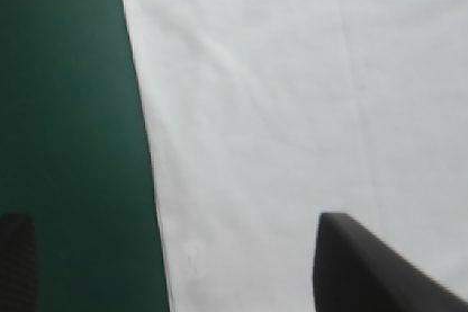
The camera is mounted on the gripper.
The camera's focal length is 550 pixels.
Determine the left-right offset of the T-shirt at <325, 67> from the fingertips. Use m. Format: JSON Positive means left.

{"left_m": -0.091}

Find the distance between the T-shirt at <325, 67> and the camera. Use m. Format: JSON

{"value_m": 0.332}

